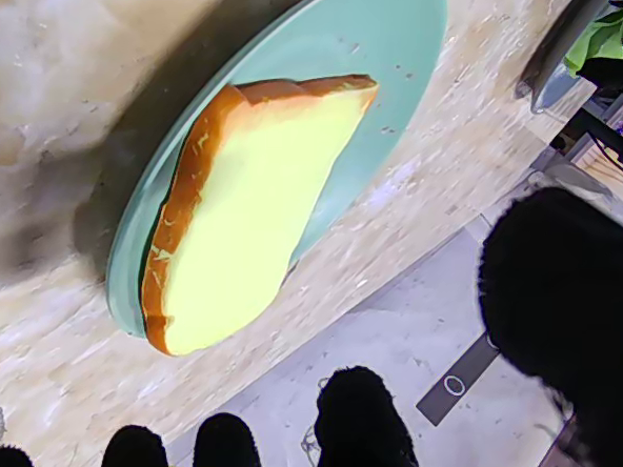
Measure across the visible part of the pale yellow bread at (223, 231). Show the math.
Actual size ≈ 12.4 cm
Endpoints: (163, 351), (298, 82)
Size in the image = √((298 - 163)² + (351 - 82)²) = 301 px
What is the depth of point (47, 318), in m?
0.23
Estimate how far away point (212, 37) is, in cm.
17.3
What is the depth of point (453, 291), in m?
0.84
